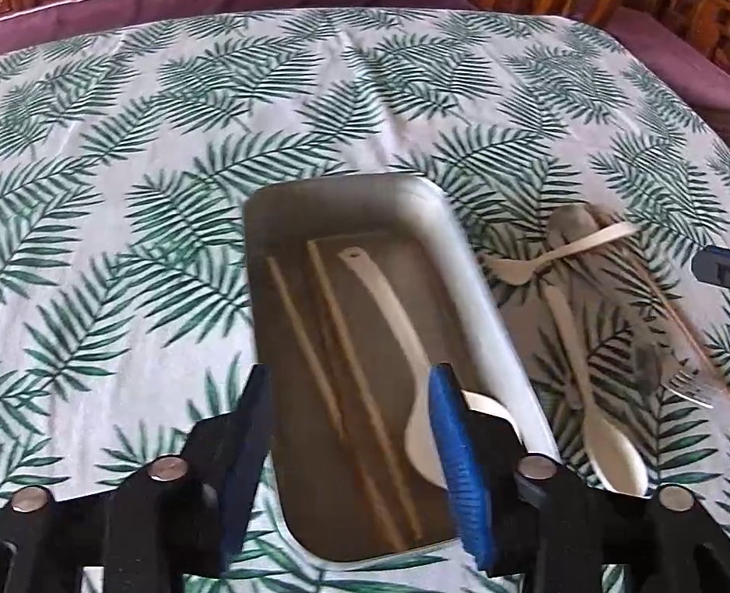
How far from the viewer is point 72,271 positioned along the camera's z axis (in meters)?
0.28

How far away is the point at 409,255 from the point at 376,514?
0.550 feet

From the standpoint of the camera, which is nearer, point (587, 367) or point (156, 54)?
point (587, 367)

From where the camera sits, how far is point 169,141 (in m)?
0.37

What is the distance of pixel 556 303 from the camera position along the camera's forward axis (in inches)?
11.88

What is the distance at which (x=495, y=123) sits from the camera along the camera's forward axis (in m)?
0.43

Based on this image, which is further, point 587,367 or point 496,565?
point 587,367

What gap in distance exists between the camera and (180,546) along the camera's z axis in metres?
0.07

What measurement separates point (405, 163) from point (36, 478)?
348 mm

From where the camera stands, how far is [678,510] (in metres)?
0.07

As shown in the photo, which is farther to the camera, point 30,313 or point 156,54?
point 156,54

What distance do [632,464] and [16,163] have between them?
53.1cm

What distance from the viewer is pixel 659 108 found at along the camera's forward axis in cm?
52.4

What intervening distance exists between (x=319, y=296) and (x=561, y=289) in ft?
0.56

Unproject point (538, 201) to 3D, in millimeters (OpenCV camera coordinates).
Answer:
(144, -76, 373)

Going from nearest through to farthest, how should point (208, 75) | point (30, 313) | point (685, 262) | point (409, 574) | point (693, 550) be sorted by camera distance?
point (693, 550) → point (409, 574) → point (30, 313) → point (685, 262) → point (208, 75)

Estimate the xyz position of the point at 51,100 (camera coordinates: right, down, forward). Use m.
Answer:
(-0.338, -0.204, 0.403)

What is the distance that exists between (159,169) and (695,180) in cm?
54.4

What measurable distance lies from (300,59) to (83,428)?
0.42 meters

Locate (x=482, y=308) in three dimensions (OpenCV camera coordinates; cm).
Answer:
(6.2, 0.7, 24.7)

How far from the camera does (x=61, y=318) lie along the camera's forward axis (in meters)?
0.26

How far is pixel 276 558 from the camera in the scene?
0.20m

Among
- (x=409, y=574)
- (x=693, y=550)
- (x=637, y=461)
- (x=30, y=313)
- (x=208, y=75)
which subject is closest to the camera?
(x=693, y=550)
